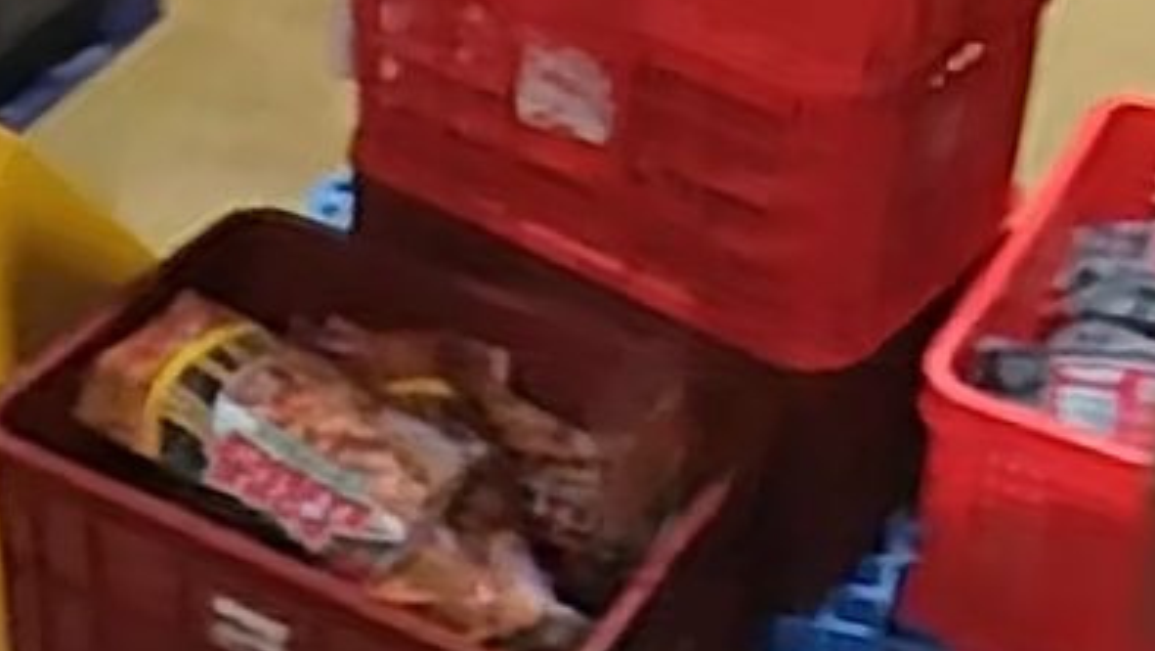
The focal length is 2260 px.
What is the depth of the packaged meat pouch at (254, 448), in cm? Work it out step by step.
Opposite edges: (113, 346), (438, 528)
Physical size ≈ 27.0 cm
Size in pixels = √((438 − 113)² + (528 − 346)²) = 372 px
Distance from the camera = focal length × physical size / size in pixels = 2260 × 27.0 / 372 = 164.0 cm
